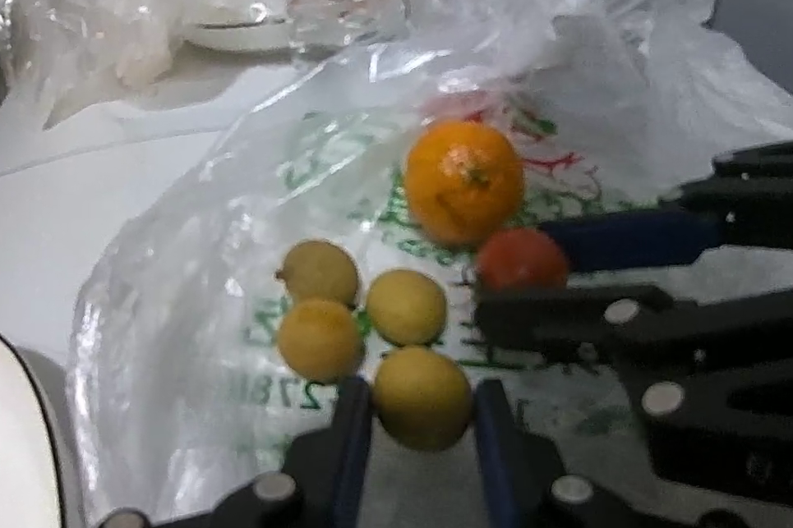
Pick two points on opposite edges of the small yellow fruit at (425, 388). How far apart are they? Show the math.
Physical size ≈ 2.3 cm
Edge pixels: (398, 442), (443, 356)
Apparent size = √((443 - 398)² + (442 - 356)²) = 97 px
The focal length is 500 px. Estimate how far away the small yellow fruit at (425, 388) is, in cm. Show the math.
Depth = focal length × physical size / apparent size = 500 × 2.3 / 97 = 11.9 cm
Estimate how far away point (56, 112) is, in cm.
28.0
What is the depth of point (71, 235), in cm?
20.1
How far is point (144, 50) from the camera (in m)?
0.273
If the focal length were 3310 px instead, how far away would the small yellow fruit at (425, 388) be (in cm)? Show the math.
Depth = focal length × physical size / apparent size = 3310 × 2.3 / 97 = 78.5 cm
